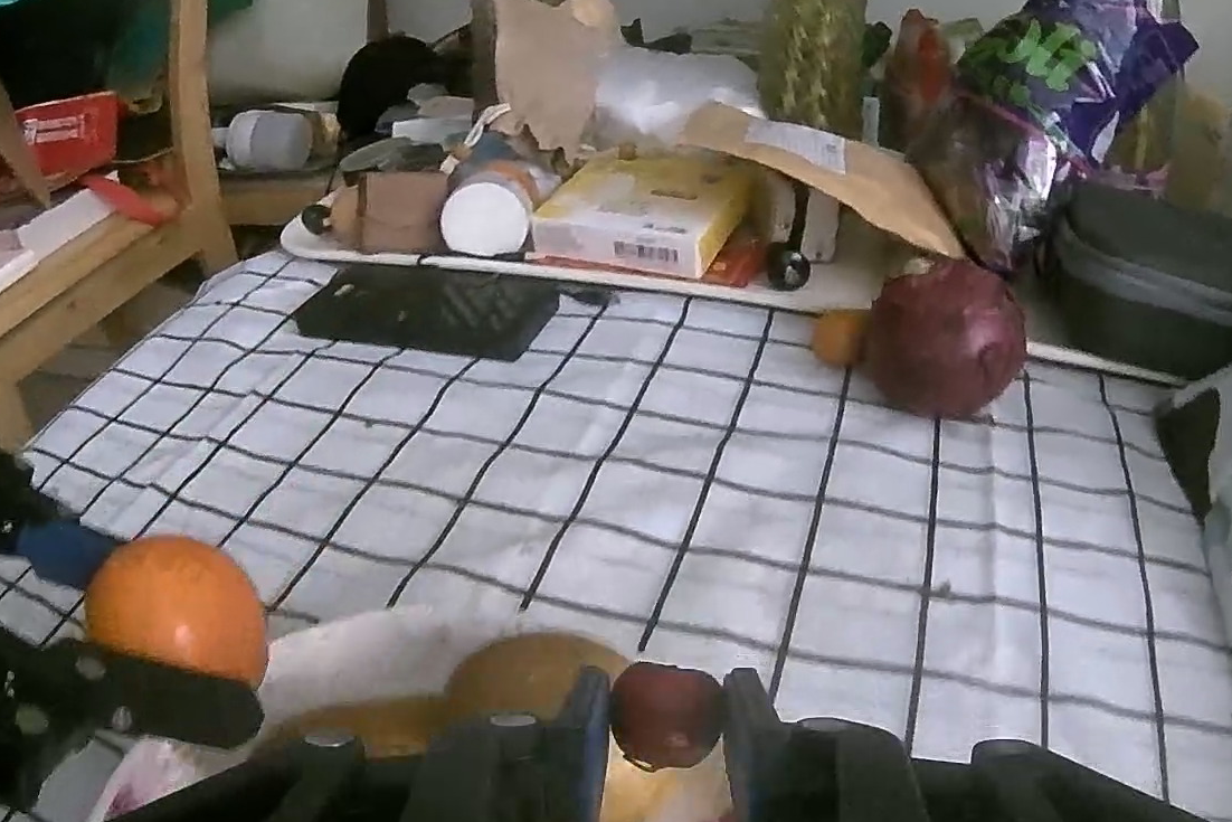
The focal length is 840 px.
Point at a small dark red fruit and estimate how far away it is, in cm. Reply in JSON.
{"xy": [666, 714], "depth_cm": 12.5}
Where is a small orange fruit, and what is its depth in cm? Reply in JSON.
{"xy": [170, 597], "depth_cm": 17.0}
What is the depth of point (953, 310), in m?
0.35
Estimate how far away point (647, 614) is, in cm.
29.7
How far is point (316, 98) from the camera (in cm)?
93.6
